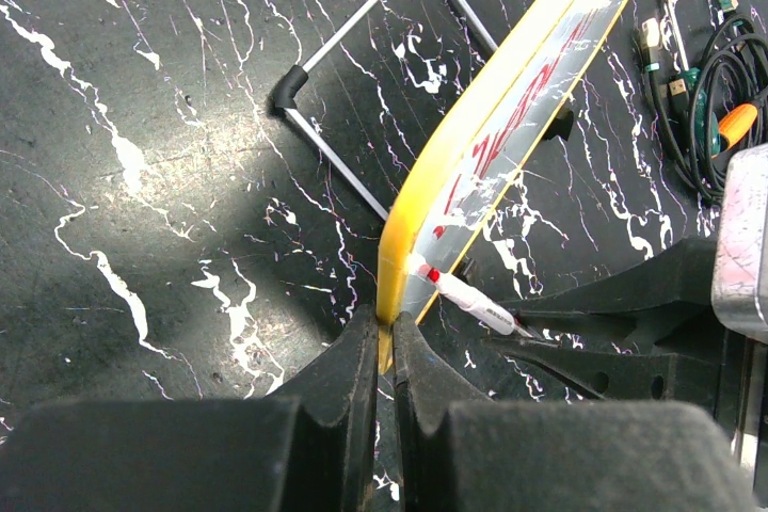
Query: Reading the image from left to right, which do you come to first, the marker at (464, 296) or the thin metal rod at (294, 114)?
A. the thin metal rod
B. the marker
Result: A
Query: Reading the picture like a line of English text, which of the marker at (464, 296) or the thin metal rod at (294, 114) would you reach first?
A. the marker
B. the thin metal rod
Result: B
